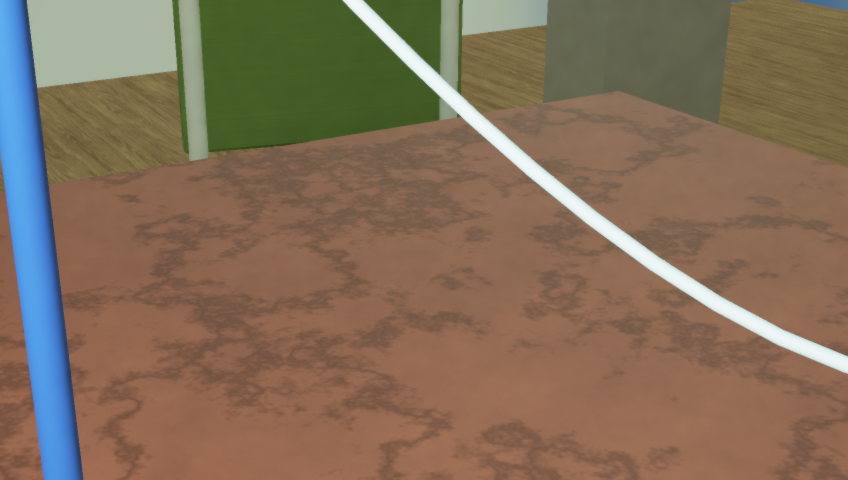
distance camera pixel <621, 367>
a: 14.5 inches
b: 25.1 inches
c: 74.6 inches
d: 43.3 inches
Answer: b
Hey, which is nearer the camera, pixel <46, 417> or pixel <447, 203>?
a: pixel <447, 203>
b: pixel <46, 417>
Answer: b
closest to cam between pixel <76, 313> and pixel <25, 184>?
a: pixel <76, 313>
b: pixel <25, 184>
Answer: b
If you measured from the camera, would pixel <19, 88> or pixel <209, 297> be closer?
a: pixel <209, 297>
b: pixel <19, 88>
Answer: b
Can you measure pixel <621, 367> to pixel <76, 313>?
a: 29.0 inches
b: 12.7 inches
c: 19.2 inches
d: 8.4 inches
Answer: b
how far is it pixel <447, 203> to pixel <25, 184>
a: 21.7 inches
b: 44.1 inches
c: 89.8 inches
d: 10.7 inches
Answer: a
